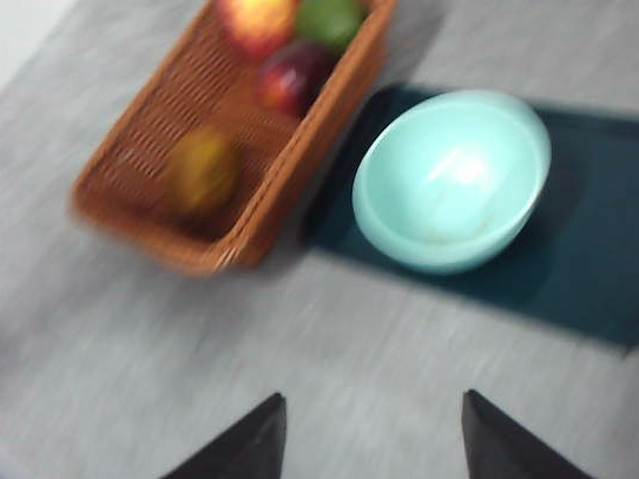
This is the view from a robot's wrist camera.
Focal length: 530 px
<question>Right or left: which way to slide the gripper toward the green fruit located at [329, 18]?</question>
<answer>With the gripper as reference, the green fruit located at [329, 18] sits to the left.</answer>
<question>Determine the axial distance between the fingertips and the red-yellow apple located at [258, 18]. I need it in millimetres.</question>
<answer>Along the tool axis, the red-yellow apple located at [258, 18] sits beyond the tool tip by 404 mm.</answer>
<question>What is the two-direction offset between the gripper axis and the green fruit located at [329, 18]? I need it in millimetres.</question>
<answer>The sideways and vertical offset from the gripper's axis to the green fruit located at [329, 18] is 34 mm to the left and 114 mm up.</answer>
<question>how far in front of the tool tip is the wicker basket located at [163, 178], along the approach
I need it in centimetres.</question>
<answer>The approach-axis offset between the TCP and the wicker basket located at [163, 178] is 39.1 cm.</answer>
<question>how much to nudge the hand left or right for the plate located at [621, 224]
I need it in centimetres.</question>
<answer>Relative to the jaws, the side-to-side position of the plate located at [621, 224] is 16.2 cm to the right.</answer>
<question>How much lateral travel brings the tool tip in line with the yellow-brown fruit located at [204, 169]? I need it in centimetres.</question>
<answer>The side-to-side move that centers the gripper on the yellow-brown fruit located at [204, 169] is 13.6 cm to the left.</answer>
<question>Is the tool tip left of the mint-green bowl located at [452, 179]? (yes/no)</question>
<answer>Yes</answer>
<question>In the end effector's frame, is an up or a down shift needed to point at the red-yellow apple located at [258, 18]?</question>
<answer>In the gripper frame, pointing straight at the red-yellow apple located at [258, 18] requires the gripper to move up.</answer>
